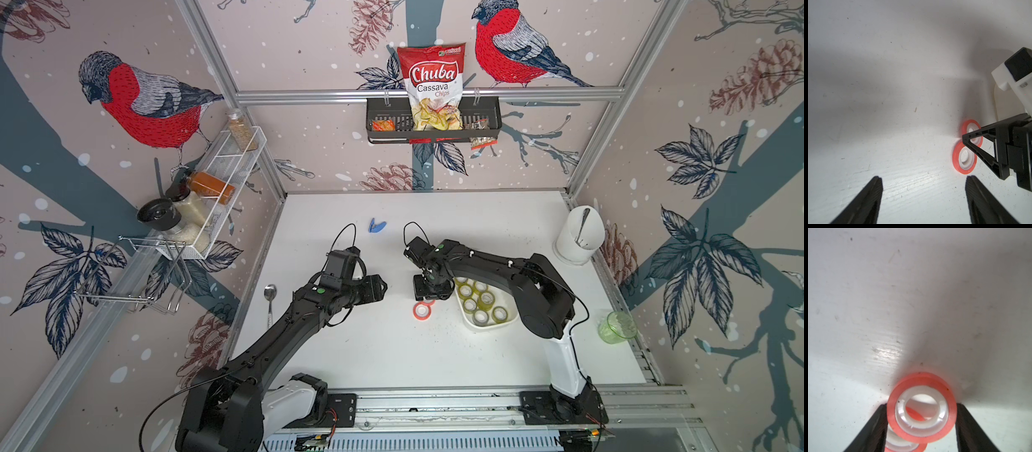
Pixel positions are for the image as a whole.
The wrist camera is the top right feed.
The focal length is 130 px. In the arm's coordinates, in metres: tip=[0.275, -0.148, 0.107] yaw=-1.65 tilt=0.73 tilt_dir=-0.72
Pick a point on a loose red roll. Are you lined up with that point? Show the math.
Loose red roll: pixel (964, 158)
Going straight down, the gripper lands at: (893, 154)
Gap right in the image ≈ 0.132 m
Gap up in the image ≈ -0.022 m
Image right, in the arm's axes = (cos(yaw), sin(yaw)) = (cos(-1.65), sin(-1.65)) = (-0.079, -0.997)
Image up, in the arm's axes = (-sin(yaw), cos(yaw)) = (0.997, -0.079)
Move = gap right * image right + gap up * image up = 0.132 * (-0.079, -0.997) + (-0.022) * (0.997, -0.079) = (-0.032, -0.130) m
New position = tip + move = (0.275, -0.148) + (-0.032, -0.130) = (0.243, -0.278) m
Length of the move = sqrt((-0.032)^2 + (-0.130)^2) = 0.134 m
Lined up (within 0.02 m)? 0.134 >= 0.02, so no
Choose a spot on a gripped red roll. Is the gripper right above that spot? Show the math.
Gripped red roll: pixel (971, 126)
Going straight down, the gripper lands at: (893, 154)
Gap right in the image ≈ 0.147 m
Gap up in the image ≈ 0.035 m
Image right, in the arm's axes = (cos(yaw), sin(yaw)) = (cos(-1.65), sin(-1.65)) = (-0.079, -0.997)
Image up, in the arm's axes = (-sin(yaw), cos(yaw)) = (0.997, -0.079)
Move = gap right * image right + gap up * image up = 0.147 * (-0.079, -0.997) + 0.035 * (0.997, -0.079) = (0.023, -0.149) m
New position = tip + move = (0.275, -0.148) + (0.023, -0.149) = (0.298, -0.297) m
Length of the move = sqrt(0.023^2 + (-0.149)^2) = 0.151 m
Lined up (within 0.02 m)? 0.151 >= 0.02, so no
